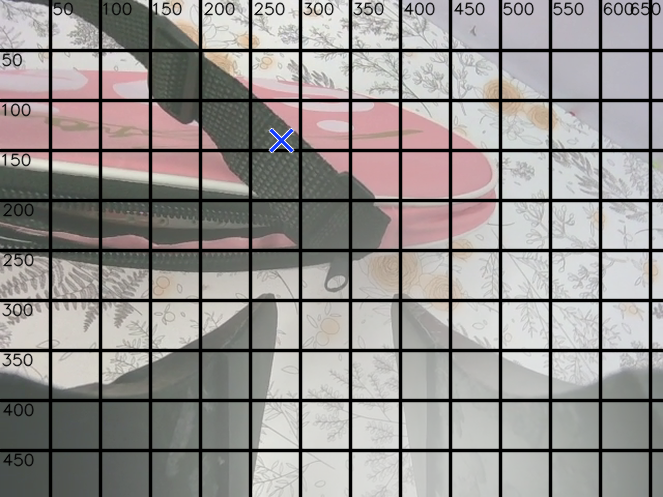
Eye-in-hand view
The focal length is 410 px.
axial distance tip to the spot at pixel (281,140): 12 millimetres.
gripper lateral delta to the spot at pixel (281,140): 13 millimetres left.
